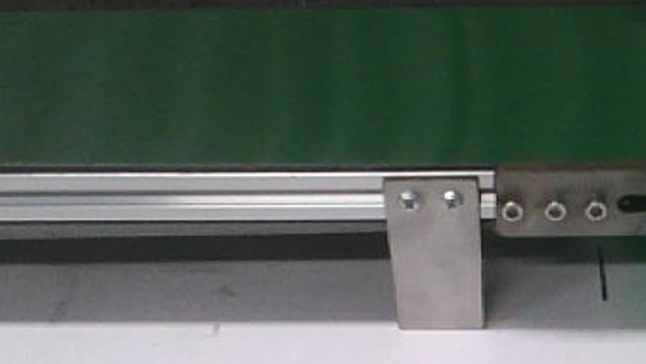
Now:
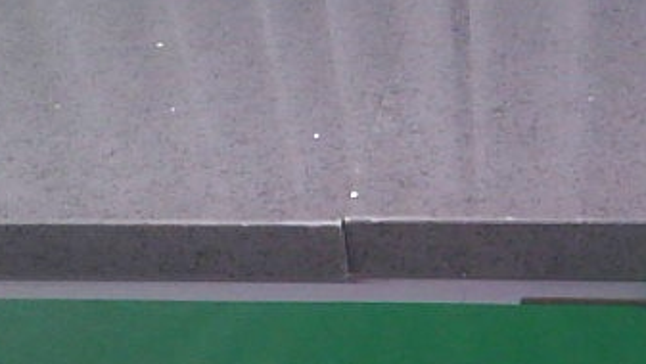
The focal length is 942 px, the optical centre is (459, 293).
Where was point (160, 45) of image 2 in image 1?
out of view
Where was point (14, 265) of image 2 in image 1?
out of view
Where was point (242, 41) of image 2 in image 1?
out of view
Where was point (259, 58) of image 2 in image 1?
out of view
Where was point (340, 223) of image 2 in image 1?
out of view
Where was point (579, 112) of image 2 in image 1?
out of view
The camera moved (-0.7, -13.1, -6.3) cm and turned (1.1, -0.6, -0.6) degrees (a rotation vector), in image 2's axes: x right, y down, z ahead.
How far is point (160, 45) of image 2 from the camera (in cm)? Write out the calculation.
Match in image 1: out of view, so can't triangulate
Depth ≈ 78.0 cm
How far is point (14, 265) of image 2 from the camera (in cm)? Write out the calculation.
Match in image 1: out of view, so can't triangulate
Depth ≈ 56.5 cm
